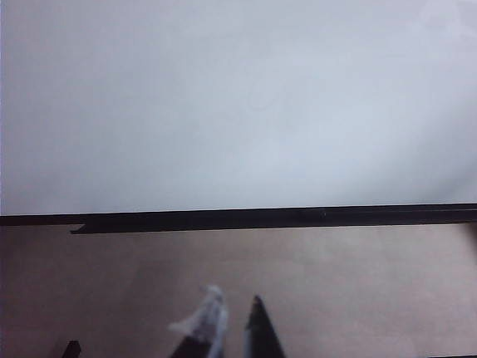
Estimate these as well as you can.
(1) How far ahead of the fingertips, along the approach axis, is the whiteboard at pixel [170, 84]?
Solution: 36.7 cm
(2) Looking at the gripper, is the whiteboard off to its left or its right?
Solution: left
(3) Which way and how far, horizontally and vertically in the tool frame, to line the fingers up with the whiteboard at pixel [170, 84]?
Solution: left: 11.5 cm and down: 5.9 cm
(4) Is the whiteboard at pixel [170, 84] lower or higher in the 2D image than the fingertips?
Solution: higher
